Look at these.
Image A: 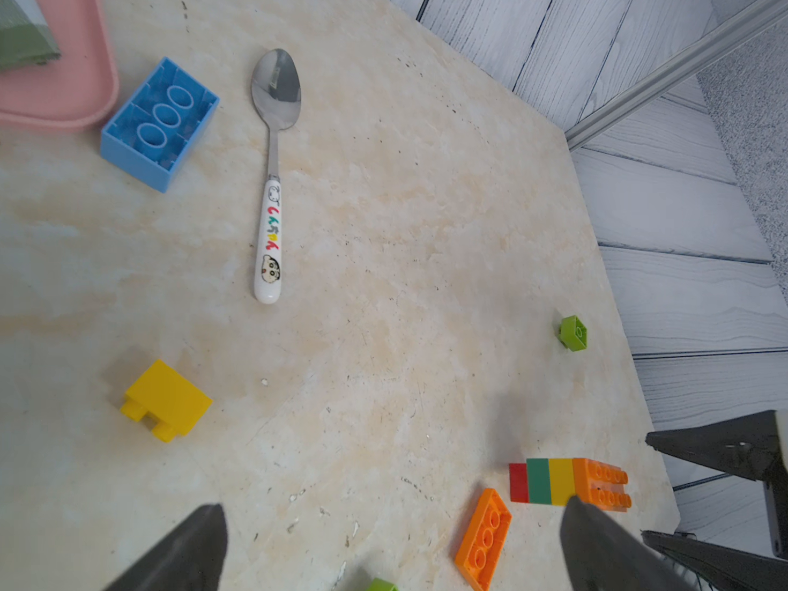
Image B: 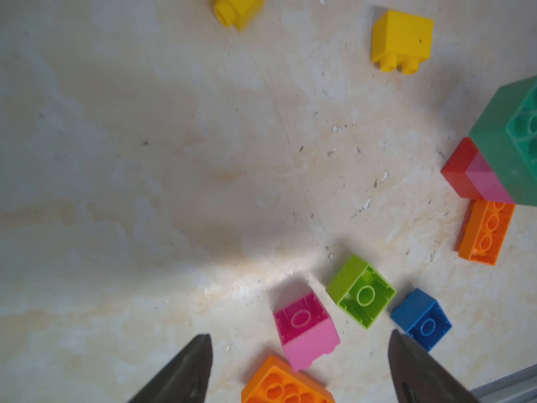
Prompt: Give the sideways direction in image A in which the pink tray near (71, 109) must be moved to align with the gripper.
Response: right

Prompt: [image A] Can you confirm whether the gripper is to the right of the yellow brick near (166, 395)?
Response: yes

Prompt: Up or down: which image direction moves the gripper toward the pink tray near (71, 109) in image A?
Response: up

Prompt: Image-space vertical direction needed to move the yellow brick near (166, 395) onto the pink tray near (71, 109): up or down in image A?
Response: up

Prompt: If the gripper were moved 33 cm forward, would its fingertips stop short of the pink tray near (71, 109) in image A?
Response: no

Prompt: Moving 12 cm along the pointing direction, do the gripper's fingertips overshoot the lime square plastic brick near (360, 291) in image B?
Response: yes

